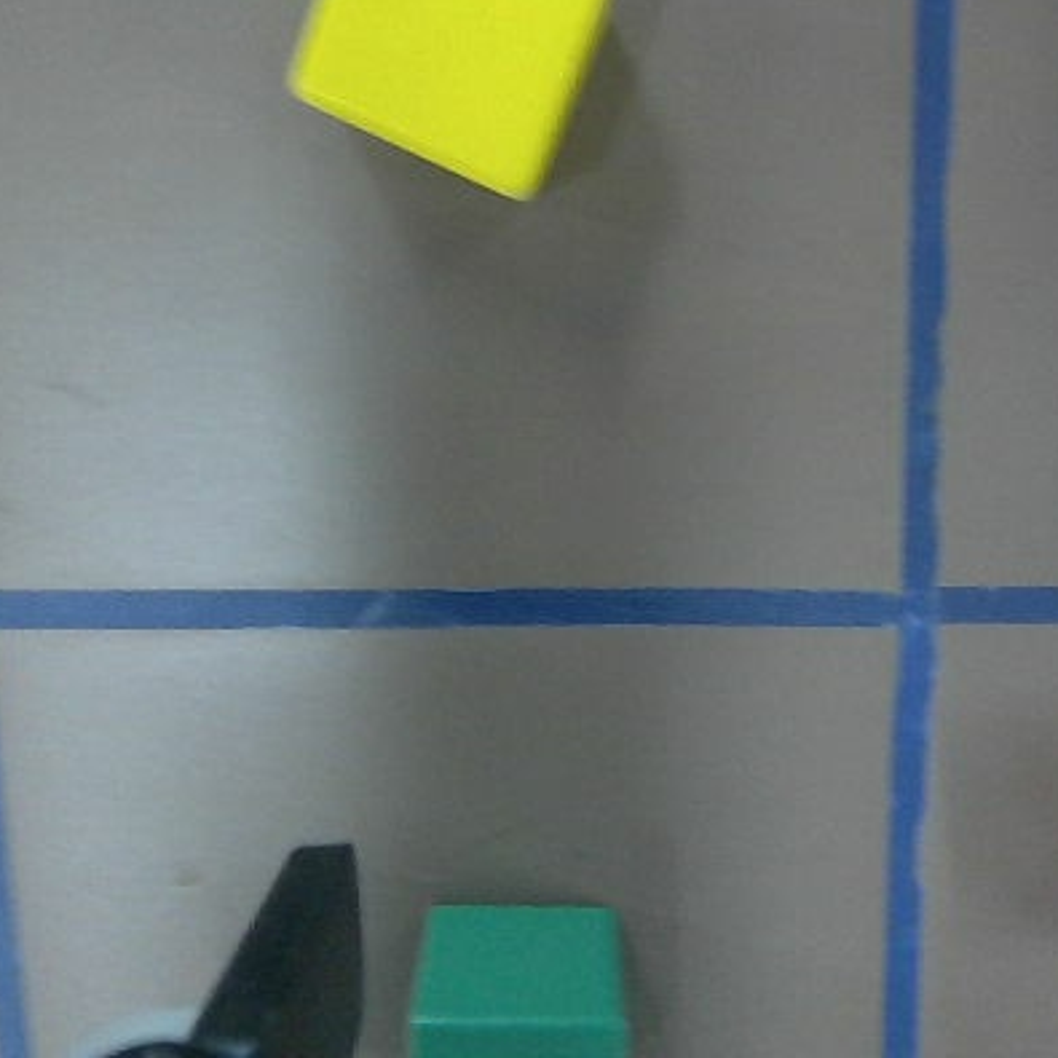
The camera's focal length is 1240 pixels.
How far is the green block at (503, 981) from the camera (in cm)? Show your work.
Physical size ≈ 5.3 cm
Opposite edges: (419, 981), (620, 981)
Apparent size = 620 - 419 = 201 px
Depth = focal length * physical size / apparent size = 1240 * 5.3 / 201 = 32.7 cm
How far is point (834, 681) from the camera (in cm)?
35.5
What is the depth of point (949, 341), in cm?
33.8
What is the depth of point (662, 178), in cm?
32.7
